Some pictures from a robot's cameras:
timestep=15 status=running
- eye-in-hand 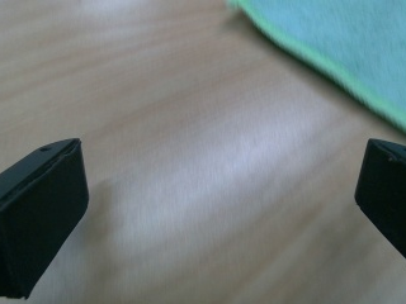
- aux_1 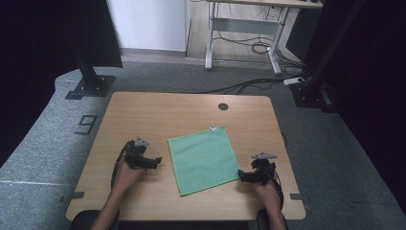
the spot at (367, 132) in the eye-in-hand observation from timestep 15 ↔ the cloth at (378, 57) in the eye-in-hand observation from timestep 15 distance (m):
0.048
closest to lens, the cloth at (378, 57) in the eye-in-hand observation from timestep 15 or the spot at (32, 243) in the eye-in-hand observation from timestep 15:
spot at (32, 243) in the eye-in-hand observation from timestep 15
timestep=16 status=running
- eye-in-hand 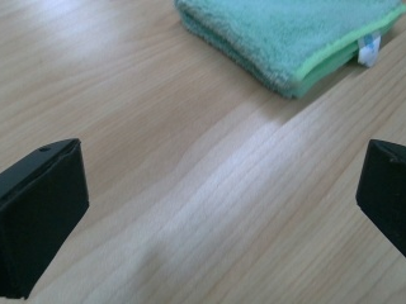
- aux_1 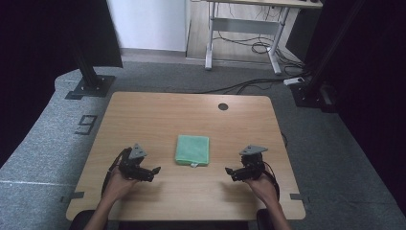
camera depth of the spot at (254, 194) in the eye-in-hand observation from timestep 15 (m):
0.110
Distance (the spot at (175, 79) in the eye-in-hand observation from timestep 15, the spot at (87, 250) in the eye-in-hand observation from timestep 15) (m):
0.082
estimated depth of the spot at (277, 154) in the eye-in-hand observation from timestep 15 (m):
0.117
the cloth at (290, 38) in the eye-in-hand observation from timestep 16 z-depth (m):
0.181
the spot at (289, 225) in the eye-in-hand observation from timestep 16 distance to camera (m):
0.145
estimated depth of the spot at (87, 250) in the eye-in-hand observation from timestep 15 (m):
0.098
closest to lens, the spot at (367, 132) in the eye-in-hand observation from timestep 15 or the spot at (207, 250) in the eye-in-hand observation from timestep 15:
spot at (207, 250) in the eye-in-hand observation from timestep 15
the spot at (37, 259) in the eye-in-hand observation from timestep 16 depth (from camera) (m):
0.069
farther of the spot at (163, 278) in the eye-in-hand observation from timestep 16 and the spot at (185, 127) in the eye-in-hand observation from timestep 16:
spot at (185, 127) in the eye-in-hand observation from timestep 16
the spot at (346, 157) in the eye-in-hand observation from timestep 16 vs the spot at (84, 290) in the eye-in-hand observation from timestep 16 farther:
spot at (346, 157) in the eye-in-hand observation from timestep 16
